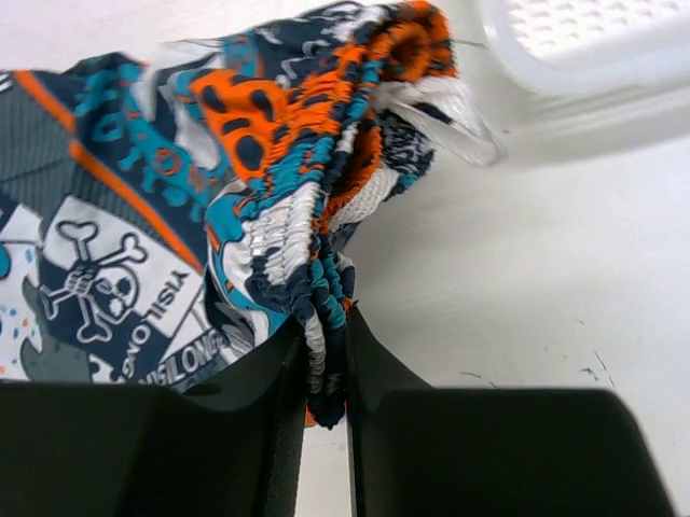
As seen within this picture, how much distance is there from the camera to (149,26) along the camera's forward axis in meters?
0.310

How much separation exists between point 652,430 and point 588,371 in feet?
0.225

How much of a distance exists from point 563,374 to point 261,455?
1.045ft

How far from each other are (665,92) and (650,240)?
0.338 ft

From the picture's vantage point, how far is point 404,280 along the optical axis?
320 millimetres

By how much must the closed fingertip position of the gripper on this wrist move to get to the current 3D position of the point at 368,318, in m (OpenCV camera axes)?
(0.024, 0.024, 0.176)

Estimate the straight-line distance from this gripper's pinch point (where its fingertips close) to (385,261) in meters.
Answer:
0.175

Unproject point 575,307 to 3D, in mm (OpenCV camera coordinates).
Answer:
(171, 32, 312)

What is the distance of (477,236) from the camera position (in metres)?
0.311

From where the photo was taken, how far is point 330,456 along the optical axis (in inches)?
13.53

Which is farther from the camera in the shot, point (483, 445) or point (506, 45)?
point (506, 45)

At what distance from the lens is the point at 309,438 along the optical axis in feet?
1.127

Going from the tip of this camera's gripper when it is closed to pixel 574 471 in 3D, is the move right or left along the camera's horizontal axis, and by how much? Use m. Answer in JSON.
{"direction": "right", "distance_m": 0.023}

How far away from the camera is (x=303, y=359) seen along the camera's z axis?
0.115 meters

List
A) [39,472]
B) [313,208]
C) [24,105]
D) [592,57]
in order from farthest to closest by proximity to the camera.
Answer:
[24,105], [592,57], [313,208], [39,472]

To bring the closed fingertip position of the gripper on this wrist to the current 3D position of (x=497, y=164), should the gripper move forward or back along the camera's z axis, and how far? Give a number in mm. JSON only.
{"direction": "forward", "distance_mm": 154}

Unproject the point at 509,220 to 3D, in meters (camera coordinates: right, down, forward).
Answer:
(0.120, -0.033, 0.308)

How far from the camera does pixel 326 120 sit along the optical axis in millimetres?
123

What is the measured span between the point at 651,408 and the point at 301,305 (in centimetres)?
33.4

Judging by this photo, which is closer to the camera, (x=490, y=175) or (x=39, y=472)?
(x=39, y=472)

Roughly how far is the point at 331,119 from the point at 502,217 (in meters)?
0.220

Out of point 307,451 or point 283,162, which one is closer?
point 283,162

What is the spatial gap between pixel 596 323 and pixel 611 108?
0.155 meters

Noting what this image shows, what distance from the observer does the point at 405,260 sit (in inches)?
12.52

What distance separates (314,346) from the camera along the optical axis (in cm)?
11.6

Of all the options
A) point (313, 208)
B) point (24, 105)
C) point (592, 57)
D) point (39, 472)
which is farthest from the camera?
point (24, 105)

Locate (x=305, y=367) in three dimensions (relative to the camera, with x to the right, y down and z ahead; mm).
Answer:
(-11, 29, 120)
